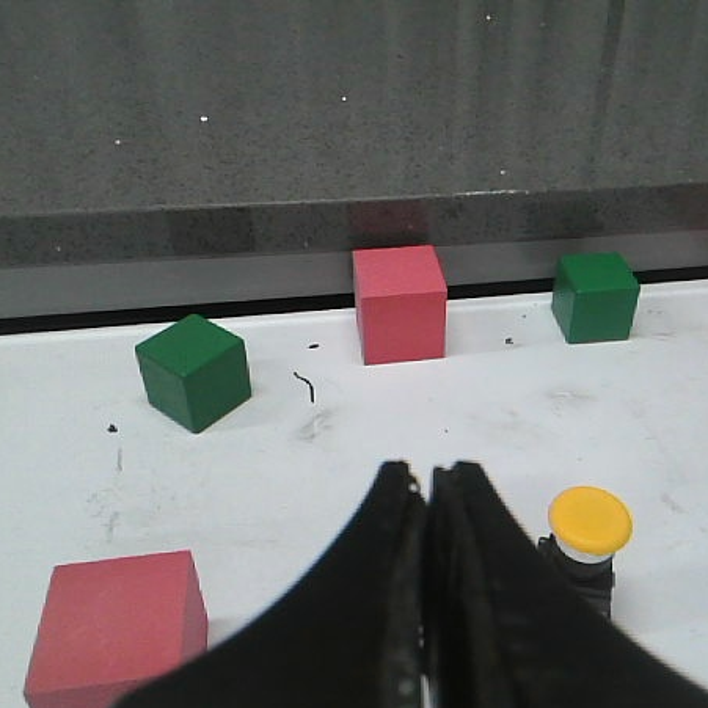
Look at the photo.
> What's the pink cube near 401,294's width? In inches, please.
Approx. 2.4 inches
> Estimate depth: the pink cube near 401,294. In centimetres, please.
Approx. 51.5 centimetres
